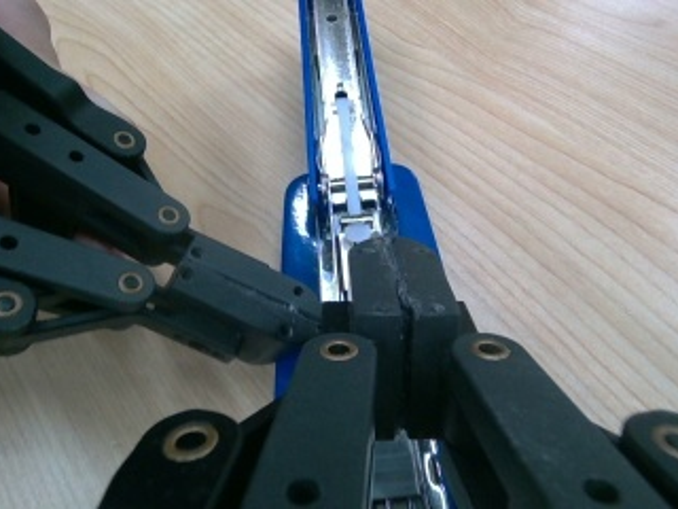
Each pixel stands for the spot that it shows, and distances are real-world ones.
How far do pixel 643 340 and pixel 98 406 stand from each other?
168 mm

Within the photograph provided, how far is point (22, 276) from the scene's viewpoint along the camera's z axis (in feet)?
0.296

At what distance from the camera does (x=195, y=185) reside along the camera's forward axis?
0.185 m

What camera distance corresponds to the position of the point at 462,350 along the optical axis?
0.232 feet

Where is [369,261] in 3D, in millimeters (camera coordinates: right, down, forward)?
(6, 1, 92)

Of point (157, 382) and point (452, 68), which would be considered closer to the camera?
point (157, 382)

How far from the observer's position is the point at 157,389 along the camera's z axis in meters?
0.143

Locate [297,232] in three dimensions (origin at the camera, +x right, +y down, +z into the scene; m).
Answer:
(-0.014, -0.007, 0.155)

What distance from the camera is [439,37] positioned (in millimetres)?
222

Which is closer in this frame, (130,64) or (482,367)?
(482,367)

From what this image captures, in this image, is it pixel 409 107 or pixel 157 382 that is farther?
pixel 409 107

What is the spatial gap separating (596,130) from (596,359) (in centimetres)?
9.8

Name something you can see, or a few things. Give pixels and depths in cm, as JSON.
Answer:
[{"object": "chrome staple channel", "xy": [346, 128], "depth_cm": 14.7}]

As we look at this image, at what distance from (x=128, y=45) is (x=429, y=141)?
0.541ft

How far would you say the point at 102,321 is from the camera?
99 mm

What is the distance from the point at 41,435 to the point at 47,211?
0.232 feet

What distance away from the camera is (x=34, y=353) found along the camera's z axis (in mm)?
153

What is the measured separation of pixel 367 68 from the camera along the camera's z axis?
0.523 feet
